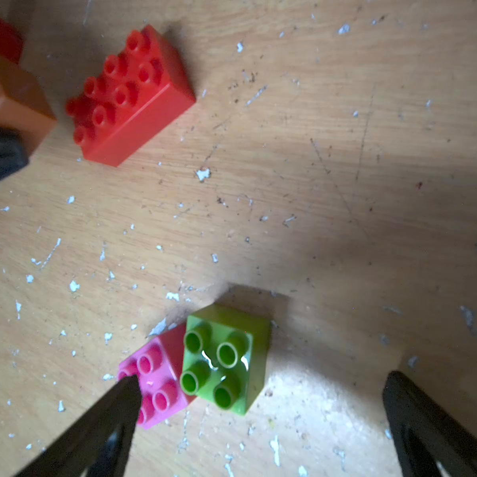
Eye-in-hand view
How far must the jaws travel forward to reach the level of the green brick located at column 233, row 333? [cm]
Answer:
About 1.6 centimeters
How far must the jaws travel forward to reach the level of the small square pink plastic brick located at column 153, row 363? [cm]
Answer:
About 1.9 centimeters
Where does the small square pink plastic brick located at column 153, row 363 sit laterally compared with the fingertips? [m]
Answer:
Left by 0.045 meters
